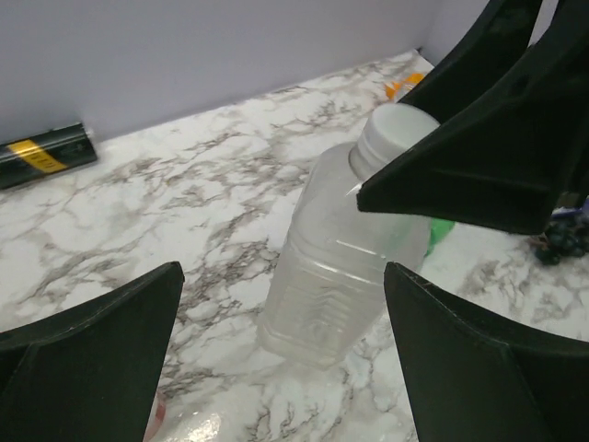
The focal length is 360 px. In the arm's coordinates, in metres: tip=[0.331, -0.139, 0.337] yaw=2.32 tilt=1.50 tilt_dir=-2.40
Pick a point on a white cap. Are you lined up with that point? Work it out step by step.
White cap: at (396, 126)
Spot straight below the gripper: (255, 406)
Offset right in the picture: about 0.049 m
Offset up in the picture: about 0.065 m
Picture right, in the arm's axes = (cos(yaw), sin(yaw)) = (cos(2.32), sin(2.32)) = (-0.681, 0.732)
Picture up, in the arm's axes = (-sin(yaw), cos(yaw)) = (-0.732, -0.681)
Move = offset right * picture right + offset up * picture up = 0.049 * (-0.681, 0.732) + 0.065 * (-0.732, -0.681) = (-0.081, -0.008) m
Goal = tip + move = (0.331, -0.139) + (-0.081, -0.008) = (0.250, -0.147) m
Length of the move = sqrt((-0.081)^2 + (-0.008)^2) = 0.081 m
Lined up (within 0.02 m)? 0.081 >= 0.02, so no
